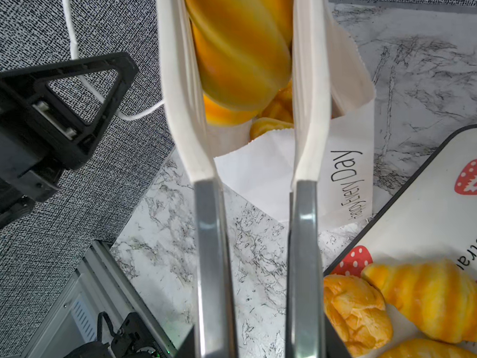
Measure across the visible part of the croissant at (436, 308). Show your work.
Real size ~ 7.6 cm
Endpoints: (420, 330), (464, 272)
Size in pixels = sqrt((464 - 420)**2 + (330 - 272)**2) = 73 px
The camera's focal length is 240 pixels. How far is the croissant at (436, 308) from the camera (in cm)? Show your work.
Distance = focal length * real size / size in pixels = 240 * 7.6 / 73 = 25.0 cm
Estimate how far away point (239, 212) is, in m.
0.447
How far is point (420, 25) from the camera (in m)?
0.426
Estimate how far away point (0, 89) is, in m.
0.138
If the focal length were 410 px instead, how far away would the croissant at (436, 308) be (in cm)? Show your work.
Distance = focal length * real size / size in pixels = 410 * 7.6 / 73 = 42.7 cm
